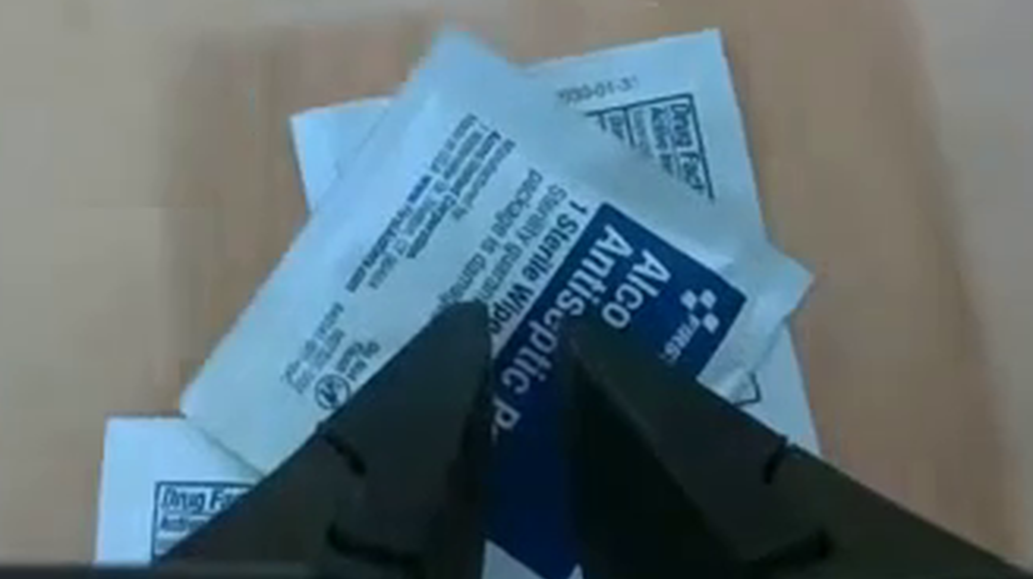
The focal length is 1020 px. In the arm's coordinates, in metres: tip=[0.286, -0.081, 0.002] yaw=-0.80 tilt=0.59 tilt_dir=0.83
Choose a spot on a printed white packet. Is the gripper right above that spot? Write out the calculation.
Printed white packet: pixel (492, 206)
Spot straight below the gripper: (509, 356)
Error right in the image ≈ -0.002 m
Error up in the image ≈ 0.016 m
Image right, in the arm's axes = (cos(yaw), sin(yaw)) = (cos(-0.80), sin(-0.80)) = (0.697, -0.717)
Image up, in the arm's axes = (-sin(yaw), cos(yaw)) = (0.717, 0.697)
Move = error right × image right + error up × image up = -0.002 × (0.697, -0.717) + 0.016 × (0.717, 0.697) = (0.010, 0.013) m
Target = tip + move = (0.286, -0.081) + (0.010, 0.013) = (0.296, -0.068) m
Distance to move = √(0.010² + 0.013²) = 0.016 m
Lined up (within 0.02 m)? 0.016 < 0.02, so yes
